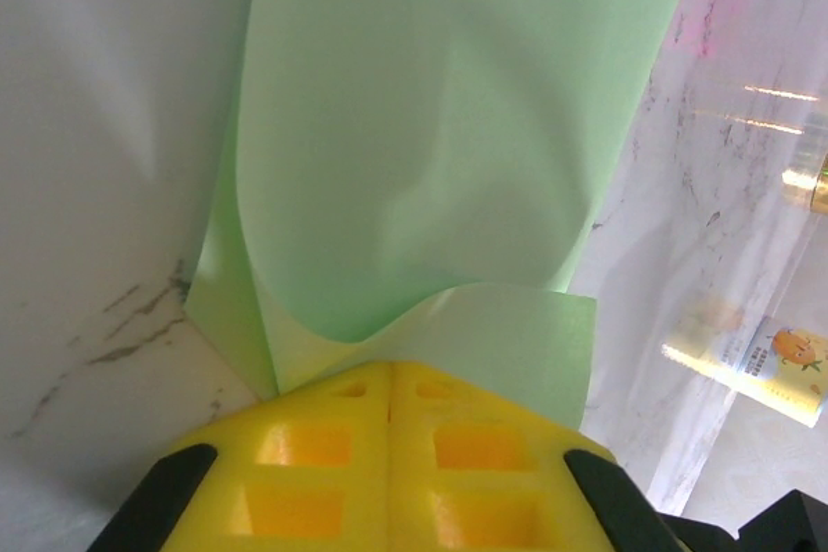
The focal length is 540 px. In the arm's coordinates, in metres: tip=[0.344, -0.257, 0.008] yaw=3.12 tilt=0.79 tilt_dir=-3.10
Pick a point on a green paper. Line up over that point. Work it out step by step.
Green paper: pixel (450, 44)
Spot straight below the gripper: (388, 390)
Offset right in the picture ≈ 0.011 m
Offset up in the picture ≈ 0.057 m
Picture right, in the arm's axes = (cos(yaw), sin(yaw)) = (cos(3.12), sin(3.12)) = (-1.000, 0.022)
Picture up, in the arm's axes = (-sin(yaw), cos(yaw)) = (-0.022, -1.000)
Move = offset right × picture right + offset up × picture up = 0.011 × (-1.000, 0.022) + 0.057 × (-0.022, -1.000) = (-0.012, -0.057) m
New position = tip + move = (0.344, -0.257) + (-0.012, -0.057) = (0.332, -0.314) m
Distance to move = √((-0.012)² + (-0.057)²) = 0.058 m
Already lined up (within 0.02 m)? 0.058 ≥ 0.02, so no
